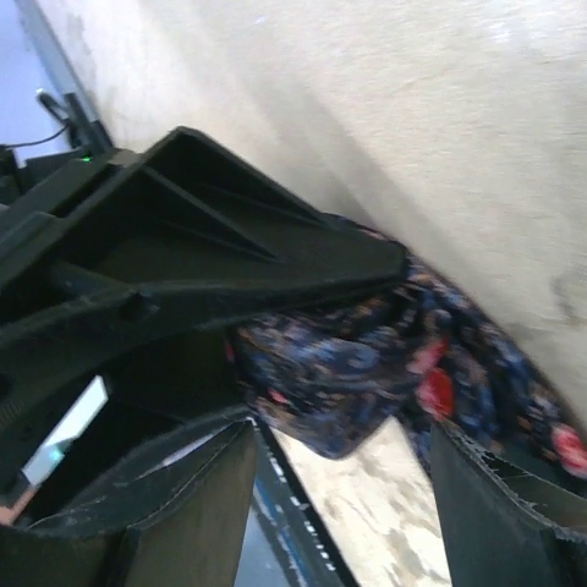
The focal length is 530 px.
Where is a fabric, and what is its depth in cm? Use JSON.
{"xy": [404, 355], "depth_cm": 14.7}
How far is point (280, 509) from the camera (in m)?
0.387
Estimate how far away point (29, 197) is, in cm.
14.2
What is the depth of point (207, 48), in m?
0.250
